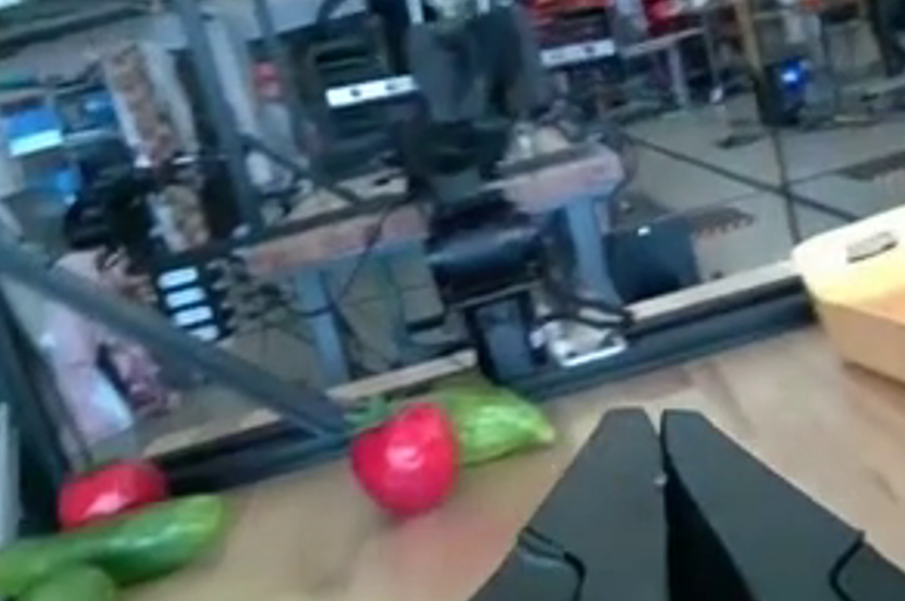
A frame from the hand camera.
The estimated depth of the red tomato at column 410, row 447 from the camera is 61.5 centimetres.
The red tomato at column 410, row 447 is roughly 6.2 centimetres across.
